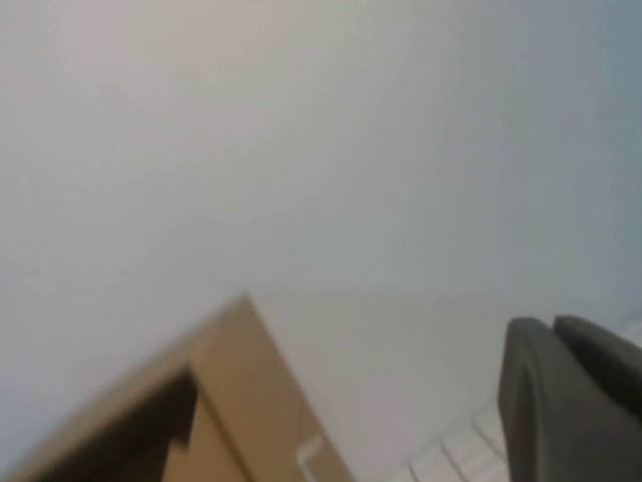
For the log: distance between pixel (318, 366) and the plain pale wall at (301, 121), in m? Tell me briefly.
Estimated: 0.278m.
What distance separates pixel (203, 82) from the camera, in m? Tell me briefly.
0.576m or so.
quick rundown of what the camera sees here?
Blurry, tilted view, mostly a plain pale wall or similar surface. There's a brown angular object at the lower left with dark shapes in front of it, and a dark grey shape at the lower right. Some white, line-divided surface shows behind the grey shape.
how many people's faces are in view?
There are zero faces in view.
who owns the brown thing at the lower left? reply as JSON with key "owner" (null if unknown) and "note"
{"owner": null, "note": "can't tell ownership from the photo"}
